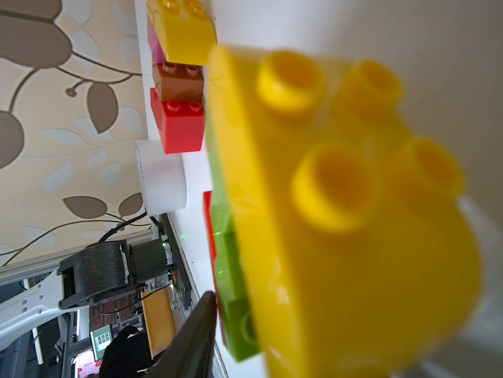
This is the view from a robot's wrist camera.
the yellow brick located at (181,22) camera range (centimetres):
13.0
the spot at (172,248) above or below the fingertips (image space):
above
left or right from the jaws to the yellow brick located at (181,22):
left
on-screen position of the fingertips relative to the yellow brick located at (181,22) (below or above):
below
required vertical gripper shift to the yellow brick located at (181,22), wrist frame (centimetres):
up by 11.3
